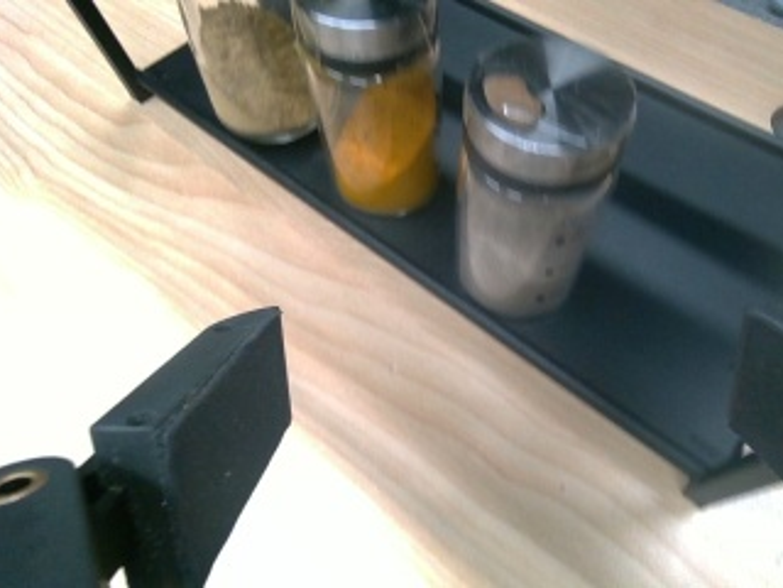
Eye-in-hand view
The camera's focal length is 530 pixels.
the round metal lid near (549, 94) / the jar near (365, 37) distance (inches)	2.8
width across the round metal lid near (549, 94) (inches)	2.2
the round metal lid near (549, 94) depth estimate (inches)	7.1
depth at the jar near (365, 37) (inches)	7.7
